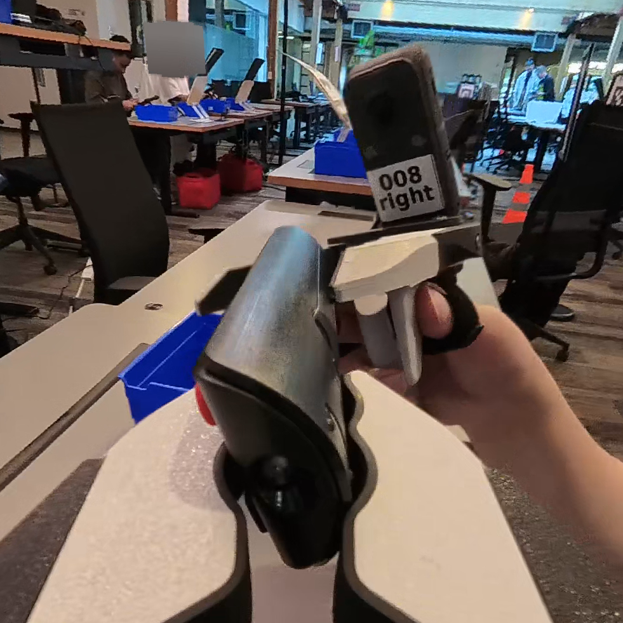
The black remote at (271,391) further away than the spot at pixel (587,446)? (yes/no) No
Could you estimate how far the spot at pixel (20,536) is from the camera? Roughly 7.1 cm from the viewpoint.
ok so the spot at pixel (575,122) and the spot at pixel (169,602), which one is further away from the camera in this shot The farther one is the spot at pixel (575,122).
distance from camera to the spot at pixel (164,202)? Its depth is about 479.9 cm.
